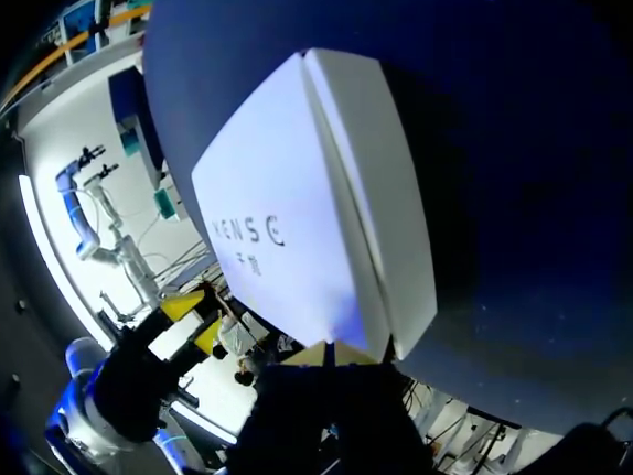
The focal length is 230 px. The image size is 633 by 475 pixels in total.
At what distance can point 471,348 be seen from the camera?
4.46 inches

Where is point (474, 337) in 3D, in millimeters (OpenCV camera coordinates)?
(98, 61, 108)

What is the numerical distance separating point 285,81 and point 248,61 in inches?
4.06

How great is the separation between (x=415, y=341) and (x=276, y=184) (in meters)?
0.099

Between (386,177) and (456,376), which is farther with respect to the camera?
(456,376)

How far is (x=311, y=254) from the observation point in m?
0.089

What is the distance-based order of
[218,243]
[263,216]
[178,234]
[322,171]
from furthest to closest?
[178,234] → [218,243] → [263,216] → [322,171]

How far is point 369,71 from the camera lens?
0.071 m

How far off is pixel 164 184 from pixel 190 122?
2631mm

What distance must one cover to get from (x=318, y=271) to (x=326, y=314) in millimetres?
22

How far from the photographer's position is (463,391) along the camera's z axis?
0.451ft

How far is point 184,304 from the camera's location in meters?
0.167

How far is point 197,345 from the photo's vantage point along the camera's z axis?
181 millimetres

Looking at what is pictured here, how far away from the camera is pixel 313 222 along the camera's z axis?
0.080 metres

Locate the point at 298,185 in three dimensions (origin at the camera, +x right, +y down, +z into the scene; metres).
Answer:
(-0.006, -0.018, 0.079)

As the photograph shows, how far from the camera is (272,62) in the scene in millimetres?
113

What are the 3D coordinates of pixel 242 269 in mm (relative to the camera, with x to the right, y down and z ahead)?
(-56, 23, 166)

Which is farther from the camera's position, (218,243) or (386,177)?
(218,243)

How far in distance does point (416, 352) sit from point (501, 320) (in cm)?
9.0

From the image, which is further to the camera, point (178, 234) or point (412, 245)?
point (178, 234)

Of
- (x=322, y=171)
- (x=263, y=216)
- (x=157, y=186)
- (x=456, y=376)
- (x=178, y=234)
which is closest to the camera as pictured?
(x=322, y=171)

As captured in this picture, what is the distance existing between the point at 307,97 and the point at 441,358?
0.186 metres

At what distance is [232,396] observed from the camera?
2827mm
